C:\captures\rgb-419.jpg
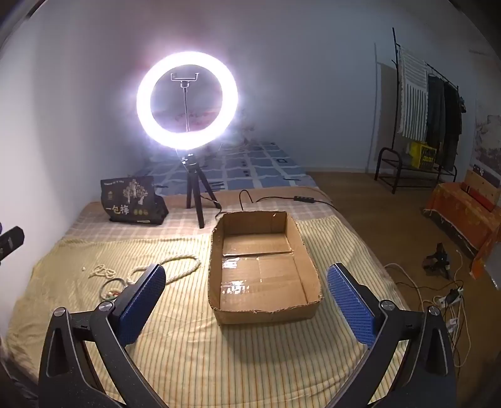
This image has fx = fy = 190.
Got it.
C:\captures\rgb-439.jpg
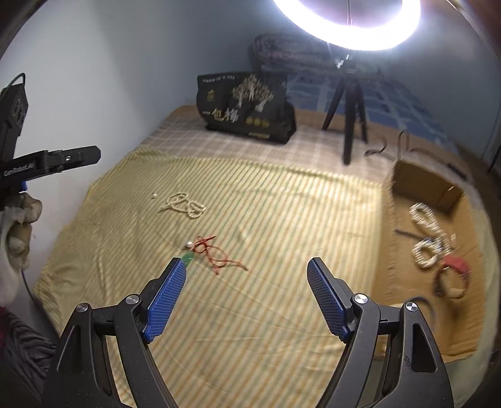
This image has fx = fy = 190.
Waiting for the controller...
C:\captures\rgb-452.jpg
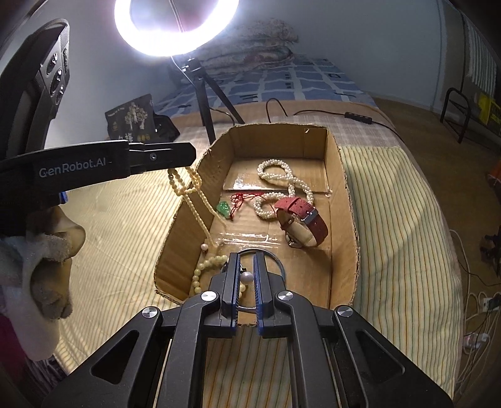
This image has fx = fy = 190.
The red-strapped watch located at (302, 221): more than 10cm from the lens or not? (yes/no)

yes

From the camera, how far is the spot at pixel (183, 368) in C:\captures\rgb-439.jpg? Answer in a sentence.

From the lens, the spot at pixel (183, 368) in C:\captures\rgb-439.jpg is about 15.2cm away.

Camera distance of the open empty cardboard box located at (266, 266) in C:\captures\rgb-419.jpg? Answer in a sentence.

The open empty cardboard box located at (266, 266) in C:\captures\rgb-419.jpg is at a depth of 38.0cm.

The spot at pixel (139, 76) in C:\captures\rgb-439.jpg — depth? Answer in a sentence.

Seen from the camera, the spot at pixel (139, 76) in C:\captures\rgb-439.jpg lies at a depth of 39.6cm.

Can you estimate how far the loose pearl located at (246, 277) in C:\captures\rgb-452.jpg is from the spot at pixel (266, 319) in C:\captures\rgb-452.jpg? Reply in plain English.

Straight-line distance, the spot at pixel (266, 319) in C:\captures\rgb-452.jpg to the loose pearl located at (246, 277) in C:\captures\rgb-452.jpg: 12.7cm.

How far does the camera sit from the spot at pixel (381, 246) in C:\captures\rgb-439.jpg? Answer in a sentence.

The distance between the lens and the spot at pixel (381, 246) in C:\captures\rgb-439.jpg is 18.8cm.

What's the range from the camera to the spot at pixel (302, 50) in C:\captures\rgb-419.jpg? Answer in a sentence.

The spot at pixel (302, 50) in C:\captures\rgb-419.jpg is at a depth of 125.1cm.

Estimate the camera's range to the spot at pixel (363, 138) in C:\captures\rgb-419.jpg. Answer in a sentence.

The z-distance from the camera to the spot at pixel (363, 138) in C:\captures\rgb-419.jpg is 168.0cm.

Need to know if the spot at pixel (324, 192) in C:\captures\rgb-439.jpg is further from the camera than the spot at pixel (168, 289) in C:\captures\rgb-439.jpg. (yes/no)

yes

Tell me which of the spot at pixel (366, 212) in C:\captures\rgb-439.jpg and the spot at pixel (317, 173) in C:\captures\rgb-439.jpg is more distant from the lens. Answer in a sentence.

Of the spot at pixel (366, 212) in C:\captures\rgb-439.jpg and the spot at pixel (317, 173) in C:\captures\rgb-439.jpg, the more remote from the camera is the spot at pixel (317, 173) in C:\captures\rgb-439.jpg.

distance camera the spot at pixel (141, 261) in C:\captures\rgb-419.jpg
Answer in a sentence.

From the lens, the spot at pixel (141, 261) in C:\captures\rgb-419.jpg is about 39.5cm away.

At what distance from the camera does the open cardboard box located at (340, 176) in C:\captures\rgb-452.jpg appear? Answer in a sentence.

The photo places the open cardboard box located at (340, 176) in C:\captures\rgb-452.jpg at a depth of 19.9cm.

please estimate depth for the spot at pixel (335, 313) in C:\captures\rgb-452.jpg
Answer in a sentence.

The photo places the spot at pixel (335, 313) in C:\captures\rgb-452.jpg at a depth of 6.4cm.

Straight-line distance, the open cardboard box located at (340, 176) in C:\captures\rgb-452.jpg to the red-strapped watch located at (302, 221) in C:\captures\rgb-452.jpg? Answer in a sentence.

distance from the open cardboard box located at (340, 176) in C:\captures\rgb-452.jpg to the red-strapped watch located at (302, 221) in C:\captures\rgb-452.jpg is roughly 8.0cm

